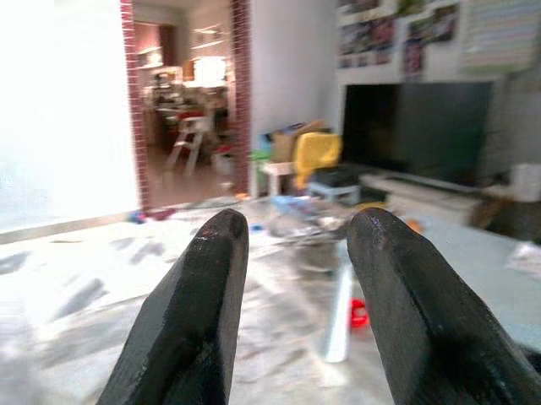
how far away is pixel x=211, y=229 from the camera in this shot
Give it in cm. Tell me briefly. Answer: Roughly 8.1 cm.
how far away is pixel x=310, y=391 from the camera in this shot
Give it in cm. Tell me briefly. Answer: Roughly 107.1 cm.
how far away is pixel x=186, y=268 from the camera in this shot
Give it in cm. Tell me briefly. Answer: Roughly 6.5 cm.
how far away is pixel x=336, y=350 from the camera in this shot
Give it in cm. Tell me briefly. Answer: Roughly 115.2 cm.
